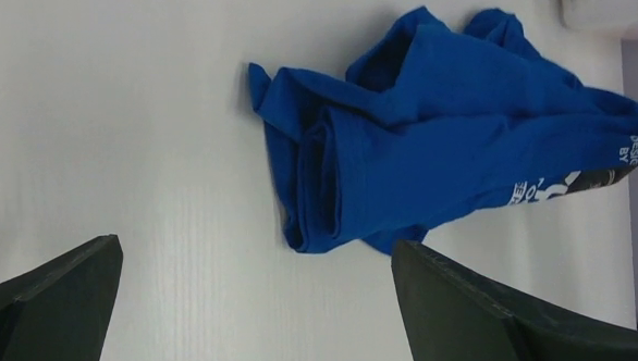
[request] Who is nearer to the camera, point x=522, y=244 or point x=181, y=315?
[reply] point x=181, y=315
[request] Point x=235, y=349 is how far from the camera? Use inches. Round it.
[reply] about 12 inches
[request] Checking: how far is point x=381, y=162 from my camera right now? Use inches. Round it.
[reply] about 13 inches
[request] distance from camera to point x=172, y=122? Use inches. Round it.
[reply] about 11 inches
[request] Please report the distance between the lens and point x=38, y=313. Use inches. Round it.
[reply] about 3 inches
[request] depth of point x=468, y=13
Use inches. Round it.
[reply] about 20 inches
